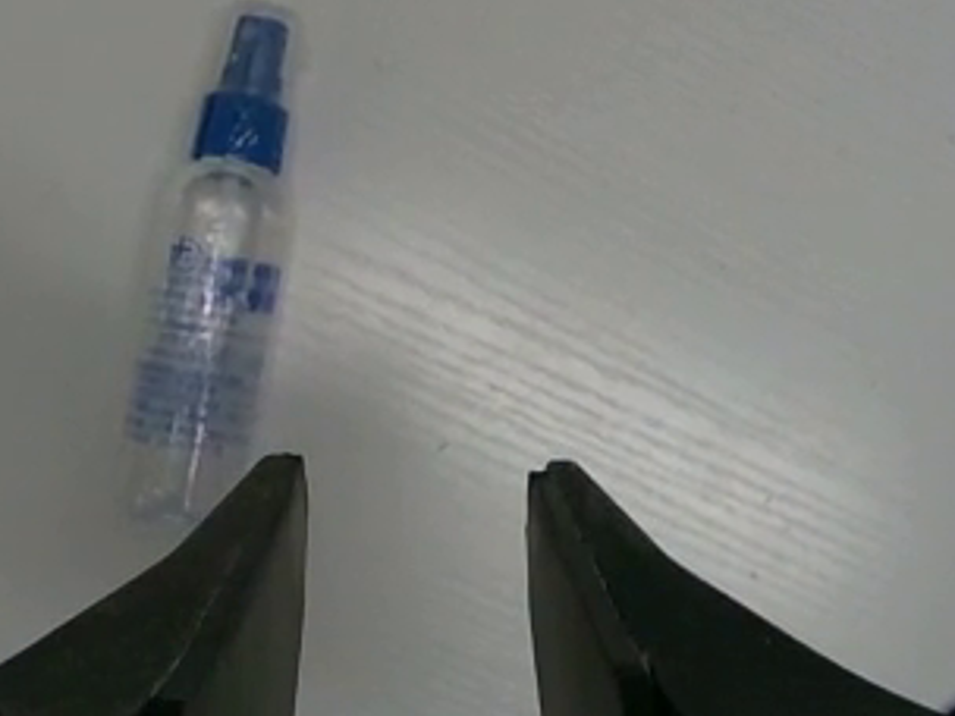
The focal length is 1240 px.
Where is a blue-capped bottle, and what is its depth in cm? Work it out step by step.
Position in the image: (215, 293)
Edge pixels: (173, 522), (266, 9)
Apparent size = √((266 − 173)² + (522 − 9)²) = 521 px
Real size ≈ 12.9 cm
Depth = focal length × real size / apparent size = 1240 × 12.9 / 521 = 30.7 cm
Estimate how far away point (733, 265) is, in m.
0.333
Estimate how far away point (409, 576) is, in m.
0.323
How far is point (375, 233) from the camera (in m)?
0.327
